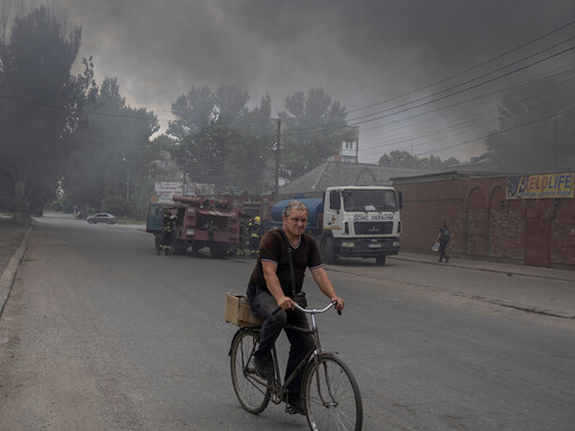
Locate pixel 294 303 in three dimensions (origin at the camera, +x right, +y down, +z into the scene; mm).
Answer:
(47, 614, 4197)

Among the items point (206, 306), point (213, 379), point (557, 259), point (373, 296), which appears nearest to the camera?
point (213, 379)

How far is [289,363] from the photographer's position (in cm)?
448

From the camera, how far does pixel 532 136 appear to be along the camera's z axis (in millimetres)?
61001

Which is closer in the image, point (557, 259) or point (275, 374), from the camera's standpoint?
point (275, 374)

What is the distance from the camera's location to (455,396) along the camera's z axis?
545cm

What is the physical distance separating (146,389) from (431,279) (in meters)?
12.8

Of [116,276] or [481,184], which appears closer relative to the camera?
[116,276]

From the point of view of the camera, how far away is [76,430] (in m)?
4.36

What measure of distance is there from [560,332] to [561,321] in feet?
4.45

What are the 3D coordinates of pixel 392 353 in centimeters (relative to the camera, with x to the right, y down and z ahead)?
(125, 164, 717)

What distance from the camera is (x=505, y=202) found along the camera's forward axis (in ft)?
80.4

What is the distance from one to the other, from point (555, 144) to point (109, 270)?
148 feet

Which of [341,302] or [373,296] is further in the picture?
[373,296]

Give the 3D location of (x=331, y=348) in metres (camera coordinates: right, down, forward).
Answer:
(0.54, 1.62, 7.29)

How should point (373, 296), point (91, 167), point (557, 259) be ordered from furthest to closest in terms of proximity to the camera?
point (91, 167), point (557, 259), point (373, 296)

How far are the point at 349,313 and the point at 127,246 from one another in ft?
62.1

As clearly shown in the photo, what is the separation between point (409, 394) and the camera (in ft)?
18.0

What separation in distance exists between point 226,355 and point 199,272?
9989mm

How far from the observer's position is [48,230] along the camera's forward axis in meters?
40.8

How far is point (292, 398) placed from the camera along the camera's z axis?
4462 mm

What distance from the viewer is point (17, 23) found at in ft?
147

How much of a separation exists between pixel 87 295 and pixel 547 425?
8786 millimetres
